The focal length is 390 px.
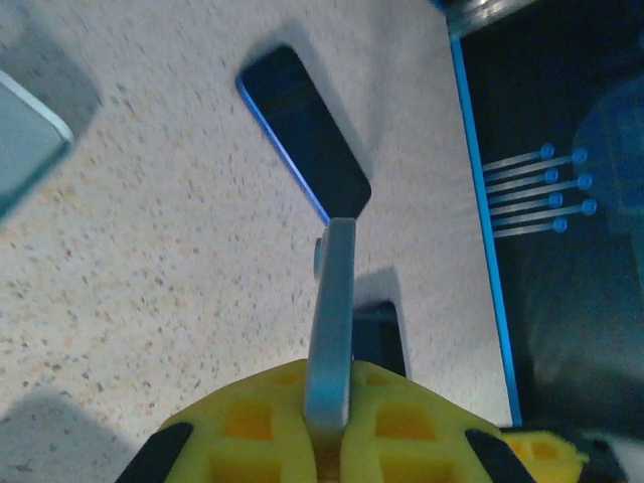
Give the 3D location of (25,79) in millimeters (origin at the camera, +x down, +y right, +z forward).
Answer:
(-73, -135, 176)

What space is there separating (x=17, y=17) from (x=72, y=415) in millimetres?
181

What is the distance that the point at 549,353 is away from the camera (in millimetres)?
581

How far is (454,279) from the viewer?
482 millimetres

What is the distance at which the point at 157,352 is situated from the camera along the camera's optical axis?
0.202 meters

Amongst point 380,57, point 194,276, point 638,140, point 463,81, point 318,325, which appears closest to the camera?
point 318,325

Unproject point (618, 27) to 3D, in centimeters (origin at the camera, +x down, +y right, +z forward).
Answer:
(-28.9, 40.2, 52.6)

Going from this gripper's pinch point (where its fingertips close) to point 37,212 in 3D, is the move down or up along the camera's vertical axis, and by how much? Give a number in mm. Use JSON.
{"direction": "up", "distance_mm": 47}

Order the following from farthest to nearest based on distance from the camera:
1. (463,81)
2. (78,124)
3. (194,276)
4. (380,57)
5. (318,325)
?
(463,81) > (380,57) > (194,276) > (78,124) > (318,325)

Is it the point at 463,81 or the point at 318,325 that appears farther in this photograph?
the point at 463,81

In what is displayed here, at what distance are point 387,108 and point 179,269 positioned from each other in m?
0.299

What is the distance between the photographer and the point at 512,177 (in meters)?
0.616

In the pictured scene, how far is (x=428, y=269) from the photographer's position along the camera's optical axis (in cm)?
43.5

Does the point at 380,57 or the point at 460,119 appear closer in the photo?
the point at 380,57

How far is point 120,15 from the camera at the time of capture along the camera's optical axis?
0.702ft

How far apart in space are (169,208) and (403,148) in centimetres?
28.9

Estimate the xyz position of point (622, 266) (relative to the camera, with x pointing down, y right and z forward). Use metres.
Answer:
(0.034, 0.407, 0.525)

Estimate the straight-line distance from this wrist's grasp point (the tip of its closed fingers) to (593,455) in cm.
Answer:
14.1

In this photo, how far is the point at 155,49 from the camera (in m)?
0.227

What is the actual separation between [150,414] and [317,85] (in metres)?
0.276

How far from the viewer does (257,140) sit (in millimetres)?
275

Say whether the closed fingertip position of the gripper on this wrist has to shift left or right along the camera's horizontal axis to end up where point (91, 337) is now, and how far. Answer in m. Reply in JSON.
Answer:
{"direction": "left", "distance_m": 0.108}

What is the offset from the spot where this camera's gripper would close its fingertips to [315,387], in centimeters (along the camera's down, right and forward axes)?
(-1.0, -0.2, -2.8)

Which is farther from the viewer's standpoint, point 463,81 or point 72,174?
point 463,81

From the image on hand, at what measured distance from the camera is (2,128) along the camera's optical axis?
6.58 inches

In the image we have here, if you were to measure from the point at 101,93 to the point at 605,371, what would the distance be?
66.2 cm
